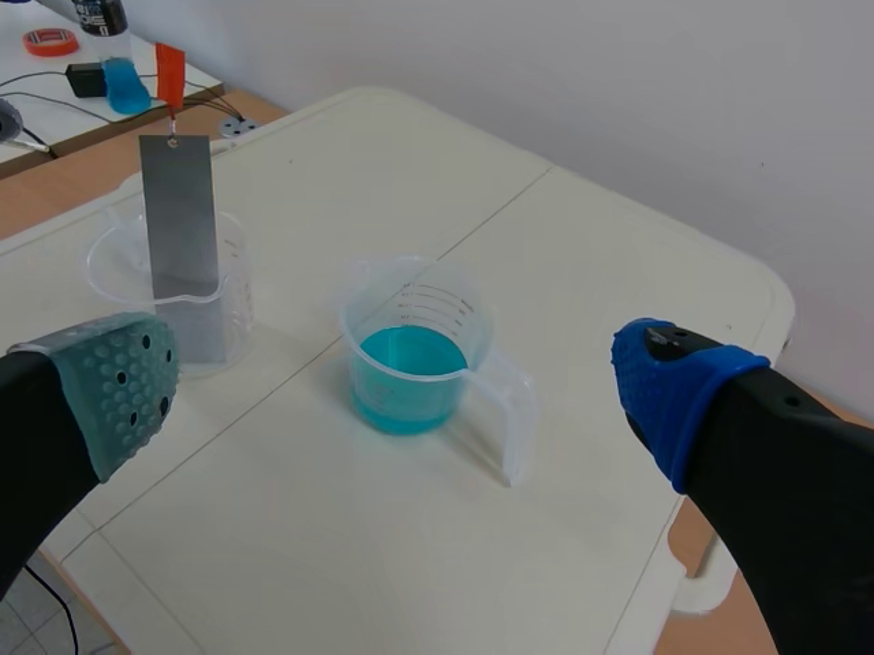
Input: Am I right that the blue liquid at (x=126, y=92) is wider than 100 mm? Return JSON.
Output: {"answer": false}
Input: Which has the larger distance to the camera, the blue liquid at (x=126, y=92) or the handle at (x=499, y=378)? Return JSON.
Output: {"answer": "blue liquid"}
